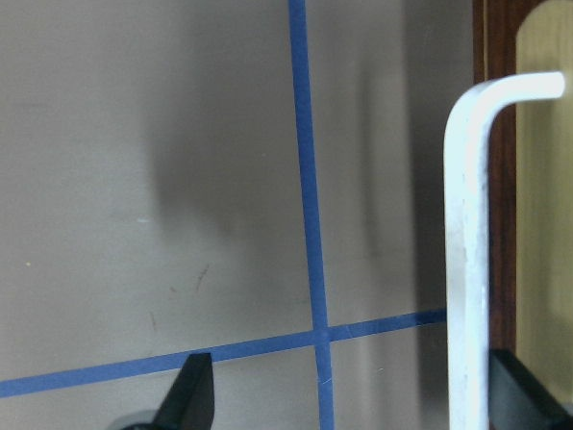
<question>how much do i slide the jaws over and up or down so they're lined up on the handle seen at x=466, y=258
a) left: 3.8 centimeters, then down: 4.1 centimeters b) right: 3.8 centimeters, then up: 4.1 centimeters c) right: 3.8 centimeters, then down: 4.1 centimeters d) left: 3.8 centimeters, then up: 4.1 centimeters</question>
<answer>b</answer>
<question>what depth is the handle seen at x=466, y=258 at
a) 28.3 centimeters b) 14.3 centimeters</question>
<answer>b</answer>
